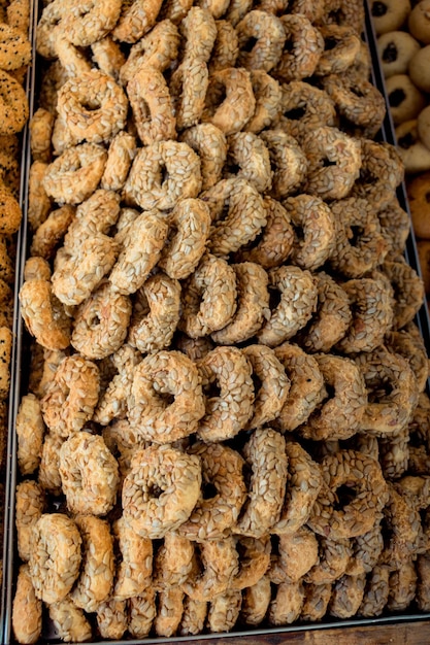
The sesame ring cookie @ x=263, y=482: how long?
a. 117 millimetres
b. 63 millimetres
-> b
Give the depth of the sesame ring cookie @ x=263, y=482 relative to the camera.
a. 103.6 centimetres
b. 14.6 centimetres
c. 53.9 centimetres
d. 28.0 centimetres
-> c
